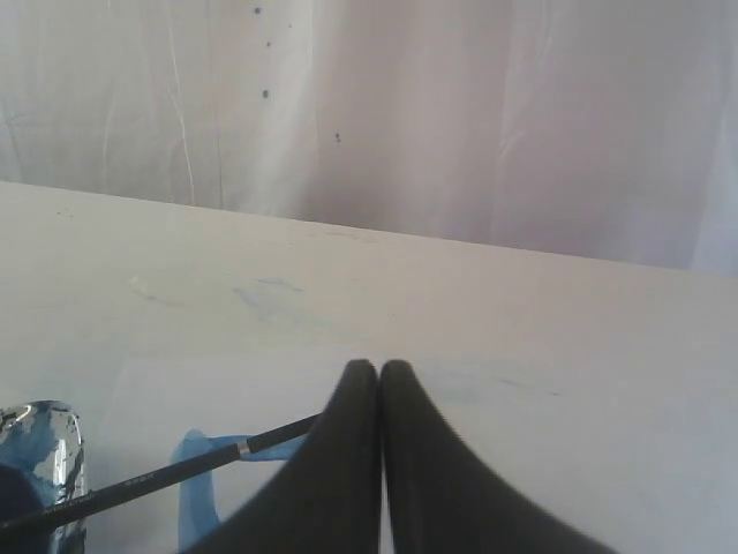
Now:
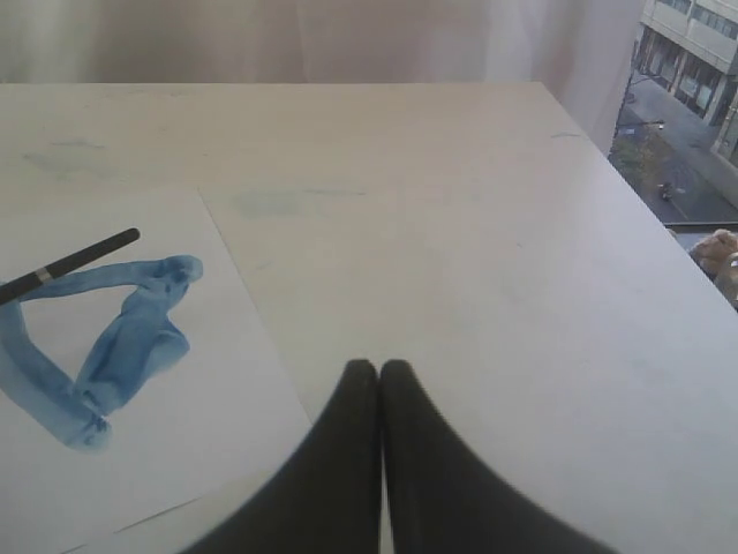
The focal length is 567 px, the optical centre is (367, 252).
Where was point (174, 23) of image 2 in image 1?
[378, 174]
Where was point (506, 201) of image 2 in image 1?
[735, 440]
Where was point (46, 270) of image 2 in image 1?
[247, 444]
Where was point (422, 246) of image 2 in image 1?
[633, 484]
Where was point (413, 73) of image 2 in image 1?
[608, 246]
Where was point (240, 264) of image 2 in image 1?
hidden
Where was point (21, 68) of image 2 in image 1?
[238, 195]
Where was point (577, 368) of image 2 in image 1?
out of view
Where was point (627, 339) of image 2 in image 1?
out of view
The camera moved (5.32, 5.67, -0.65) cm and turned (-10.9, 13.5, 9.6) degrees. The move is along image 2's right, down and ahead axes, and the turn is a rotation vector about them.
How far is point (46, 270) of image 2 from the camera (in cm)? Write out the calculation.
In image 1: (247, 444)
Lens distortion: small
With the camera's turn undone = (247, 444) rotated by (10.9, -13.5, -9.6) degrees = (134, 368)
Disparity in y = 368 - 270 = 98 px
Pixels from centre = 368 - 252 = 116 px
Depth = (focal length · move down - pixels from centre · move ahead) / disparity = (567 · 5.67 - 116 · (-0.65)) / 98 = (3214.89 - (-75.4)) / 98 = 3290.29 / 98 = 33.6 cm
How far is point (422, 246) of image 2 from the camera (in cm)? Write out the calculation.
In image 1: (633, 484)
Lens distortion: small
With the camera's turn undone = (633, 484) rotated by (10.9, -13.5, -9.6) degrees = (497, 323)
Disparity in y = 323 - 246 = 77 px
Pixels from centre = 323 - 252 = 71 px
Depth = (focal length · move down - pixels from centre · move ahead) / disparity = (567 · 5.67 - 71 · (-0.65)) / 77 = (3214.89 - (-46.15)) / 77 = 3261.04 / 77 = 42.4 cm
